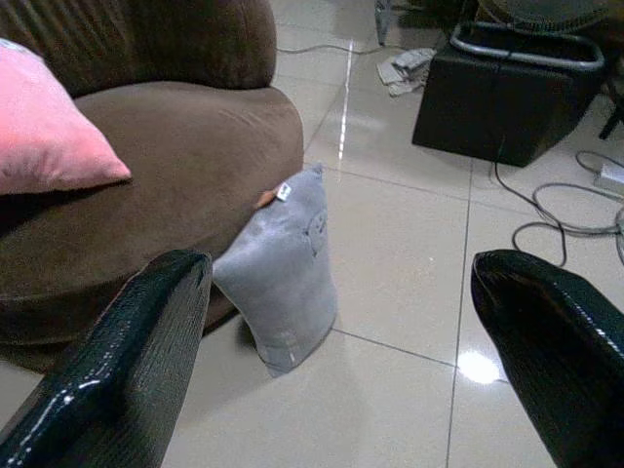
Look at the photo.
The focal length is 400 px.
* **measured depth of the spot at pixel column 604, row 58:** 1051 mm
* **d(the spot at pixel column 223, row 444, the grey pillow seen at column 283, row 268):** 367 mm
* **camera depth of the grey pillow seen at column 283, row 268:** 594 mm
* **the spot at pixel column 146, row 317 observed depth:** 66 mm
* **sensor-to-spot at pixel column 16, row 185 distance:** 519 mm
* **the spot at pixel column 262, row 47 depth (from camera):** 823 mm
